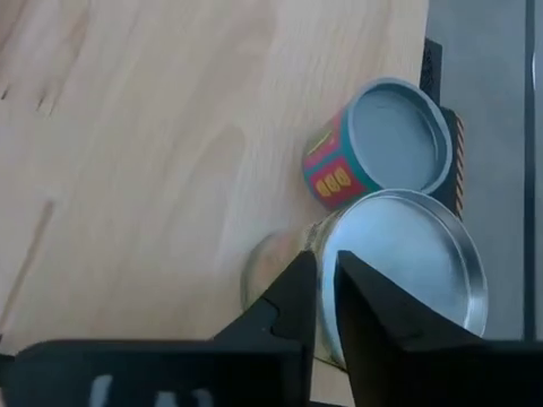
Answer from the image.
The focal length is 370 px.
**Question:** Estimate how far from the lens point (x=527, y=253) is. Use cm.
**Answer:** Approximately 172.1 centimetres.

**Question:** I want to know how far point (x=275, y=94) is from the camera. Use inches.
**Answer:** Approximately 16.6 inches.

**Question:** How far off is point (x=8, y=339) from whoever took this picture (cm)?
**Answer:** Approximately 29.1 centimetres.

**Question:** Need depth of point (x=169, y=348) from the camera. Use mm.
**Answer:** Approximately 36 millimetres.

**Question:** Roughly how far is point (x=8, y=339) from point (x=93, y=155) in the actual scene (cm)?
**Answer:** Approximately 16.3 centimetres.

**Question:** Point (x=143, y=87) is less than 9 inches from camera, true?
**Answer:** No.

